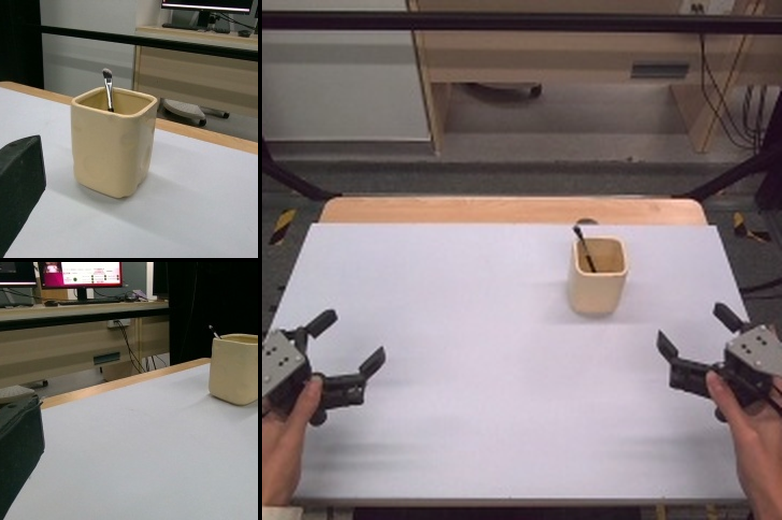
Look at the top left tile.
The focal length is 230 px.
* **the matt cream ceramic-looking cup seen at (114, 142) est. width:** 9.2cm
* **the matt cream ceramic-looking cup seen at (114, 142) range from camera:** 23.2cm
